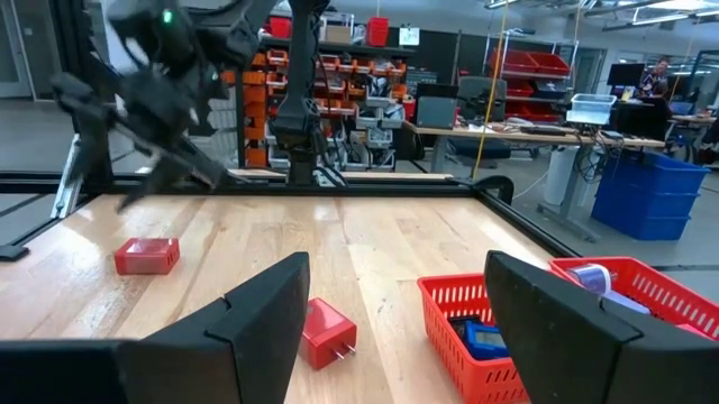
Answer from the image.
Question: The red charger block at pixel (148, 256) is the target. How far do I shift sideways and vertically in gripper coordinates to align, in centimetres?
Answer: left 25.8 cm, down 14.9 cm

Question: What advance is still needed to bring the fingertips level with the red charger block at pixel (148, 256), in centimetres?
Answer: 27.4 cm

